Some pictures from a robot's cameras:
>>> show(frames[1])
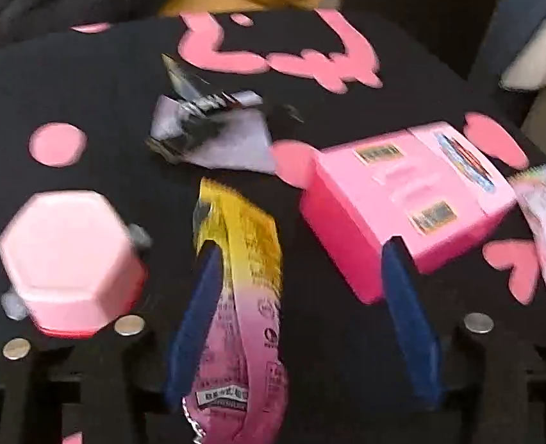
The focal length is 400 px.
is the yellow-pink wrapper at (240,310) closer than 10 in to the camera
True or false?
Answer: True
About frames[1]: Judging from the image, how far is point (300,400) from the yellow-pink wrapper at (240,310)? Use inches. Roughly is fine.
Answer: Straight line: 3 in.
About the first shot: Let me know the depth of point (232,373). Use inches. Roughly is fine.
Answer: It's about 5 in away.
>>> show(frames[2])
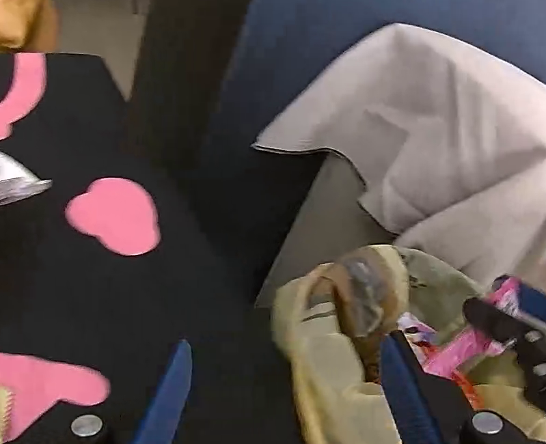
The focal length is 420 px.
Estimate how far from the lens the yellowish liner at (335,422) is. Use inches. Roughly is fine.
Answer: 8 in, roughly.
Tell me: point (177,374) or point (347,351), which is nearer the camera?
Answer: Pretty sure it's point (177,374).
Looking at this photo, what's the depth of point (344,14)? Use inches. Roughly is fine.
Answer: It's roughly 16 in from the lens.
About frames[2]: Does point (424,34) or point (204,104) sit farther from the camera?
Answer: Farther: point (204,104)
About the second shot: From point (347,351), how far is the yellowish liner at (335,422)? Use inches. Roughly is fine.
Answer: I get 2 in.
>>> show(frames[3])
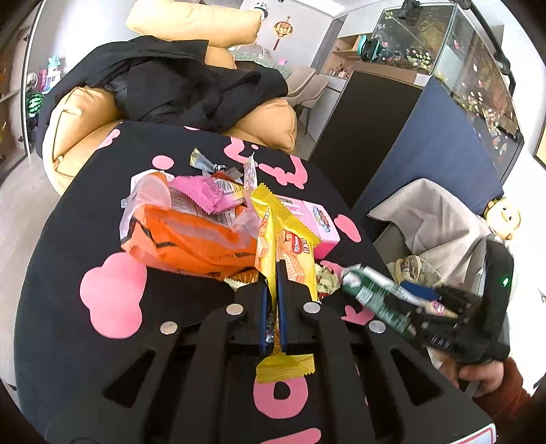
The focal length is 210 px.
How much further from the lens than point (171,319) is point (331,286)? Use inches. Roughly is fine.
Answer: Depth difference is 4 in.
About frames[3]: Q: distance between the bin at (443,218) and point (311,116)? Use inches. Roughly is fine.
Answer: Estimated: 110 in.
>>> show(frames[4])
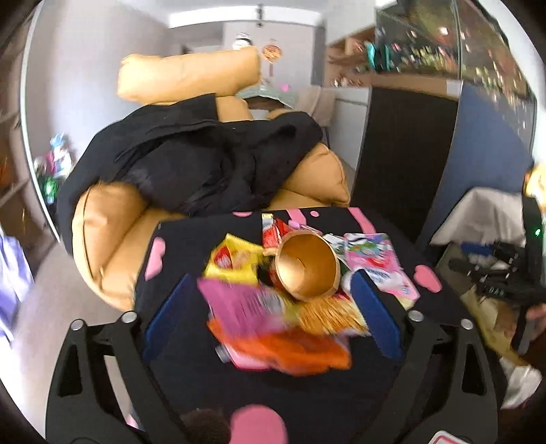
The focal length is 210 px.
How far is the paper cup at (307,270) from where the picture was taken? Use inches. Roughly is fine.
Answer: Estimated at 9 in.
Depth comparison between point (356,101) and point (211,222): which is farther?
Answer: I'd go with point (356,101).
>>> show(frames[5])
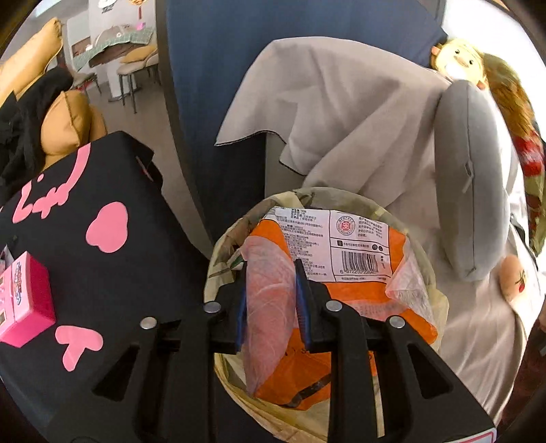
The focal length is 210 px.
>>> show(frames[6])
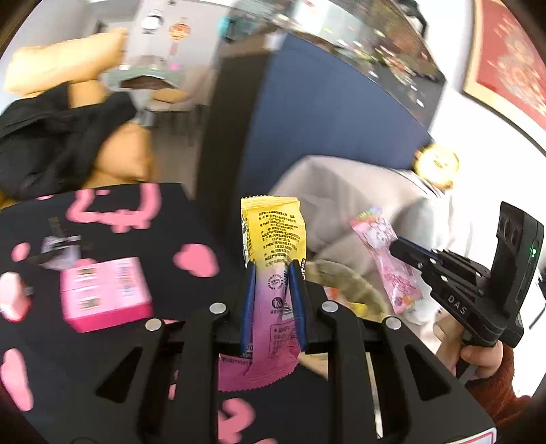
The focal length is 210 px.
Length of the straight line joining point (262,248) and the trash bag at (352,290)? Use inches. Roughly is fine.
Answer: Around 14 in.
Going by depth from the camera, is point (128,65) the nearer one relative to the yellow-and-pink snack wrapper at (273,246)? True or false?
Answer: False
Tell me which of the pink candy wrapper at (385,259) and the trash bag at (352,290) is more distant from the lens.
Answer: The trash bag sits farther back.
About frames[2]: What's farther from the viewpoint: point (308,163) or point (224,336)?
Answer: That would be point (308,163).
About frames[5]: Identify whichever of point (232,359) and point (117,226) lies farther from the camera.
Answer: It would be point (117,226).
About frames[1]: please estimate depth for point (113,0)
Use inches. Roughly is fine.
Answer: I'd say 13 in.
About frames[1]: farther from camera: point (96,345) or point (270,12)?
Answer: Point (270,12).
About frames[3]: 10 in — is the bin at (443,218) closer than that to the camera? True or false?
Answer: False
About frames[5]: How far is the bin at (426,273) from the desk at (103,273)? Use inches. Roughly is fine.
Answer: That's roughly 13 in.
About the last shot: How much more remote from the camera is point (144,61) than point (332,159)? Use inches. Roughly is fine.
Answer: Roughly 46 in farther from the camera.
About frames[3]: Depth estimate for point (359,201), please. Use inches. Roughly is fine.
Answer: Close to 23 in.
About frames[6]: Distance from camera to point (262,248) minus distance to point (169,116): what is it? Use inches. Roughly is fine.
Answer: My estimate is -90 in.
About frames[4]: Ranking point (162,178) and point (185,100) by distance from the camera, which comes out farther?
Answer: Point (185,100), I'd say.
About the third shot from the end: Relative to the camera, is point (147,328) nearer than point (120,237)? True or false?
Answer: True
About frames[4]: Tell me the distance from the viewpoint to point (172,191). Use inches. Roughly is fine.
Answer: 17 in, roughly.
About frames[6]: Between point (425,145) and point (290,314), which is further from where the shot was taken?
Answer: Point (425,145) is the more distant one.
